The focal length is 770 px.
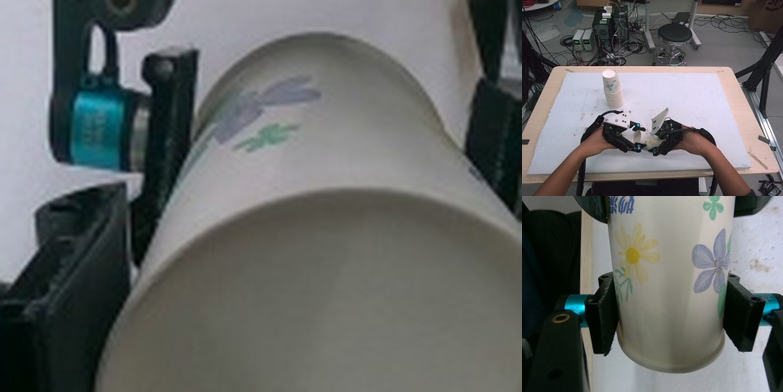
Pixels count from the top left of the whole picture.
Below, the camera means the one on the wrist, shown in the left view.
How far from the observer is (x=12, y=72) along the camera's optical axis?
0.286 metres

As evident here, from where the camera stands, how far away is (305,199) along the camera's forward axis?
7.4cm

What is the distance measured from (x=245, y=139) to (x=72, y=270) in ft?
0.086

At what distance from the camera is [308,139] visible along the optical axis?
0.087 metres

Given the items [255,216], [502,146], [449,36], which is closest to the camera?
[255,216]

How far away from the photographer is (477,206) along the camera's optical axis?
0.247 feet

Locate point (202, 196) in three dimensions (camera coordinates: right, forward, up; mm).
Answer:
(-6, 85, 0)

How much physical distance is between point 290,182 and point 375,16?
0.263 meters

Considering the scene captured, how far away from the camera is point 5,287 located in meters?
0.082

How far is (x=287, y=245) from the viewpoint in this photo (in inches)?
2.95

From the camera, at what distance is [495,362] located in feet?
0.255

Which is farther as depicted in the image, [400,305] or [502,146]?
[502,146]

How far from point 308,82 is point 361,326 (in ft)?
0.150

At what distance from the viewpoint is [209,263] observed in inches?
2.97

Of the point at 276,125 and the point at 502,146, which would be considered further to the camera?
the point at 502,146

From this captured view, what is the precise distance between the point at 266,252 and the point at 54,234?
0.031 meters

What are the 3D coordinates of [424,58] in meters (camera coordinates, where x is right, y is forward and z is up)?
(0.065, 0.309, 0.055)
